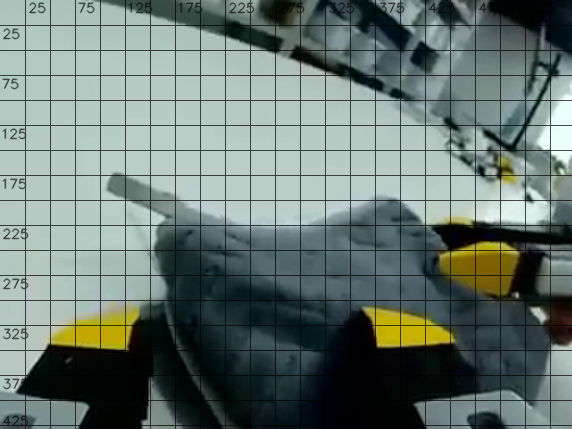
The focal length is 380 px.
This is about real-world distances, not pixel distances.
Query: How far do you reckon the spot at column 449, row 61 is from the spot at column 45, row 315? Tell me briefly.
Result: About 5.24 metres apart.
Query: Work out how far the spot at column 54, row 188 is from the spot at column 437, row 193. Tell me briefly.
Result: Around 0.53 metres, point to point.
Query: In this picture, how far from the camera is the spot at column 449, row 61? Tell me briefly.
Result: 4.40 metres, roughly.
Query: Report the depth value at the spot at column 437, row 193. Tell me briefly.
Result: About 0.56 metres.
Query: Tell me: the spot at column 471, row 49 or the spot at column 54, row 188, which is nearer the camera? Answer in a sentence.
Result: The spot at column 54, row 188 is closest.
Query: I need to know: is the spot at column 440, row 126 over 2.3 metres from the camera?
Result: no
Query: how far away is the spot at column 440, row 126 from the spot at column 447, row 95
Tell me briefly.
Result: About 4.27 metres apart.
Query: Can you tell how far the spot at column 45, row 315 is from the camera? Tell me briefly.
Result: 0.12 metres, roughly.
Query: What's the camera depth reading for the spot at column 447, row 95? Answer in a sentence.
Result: The depth is 5.19 metres.
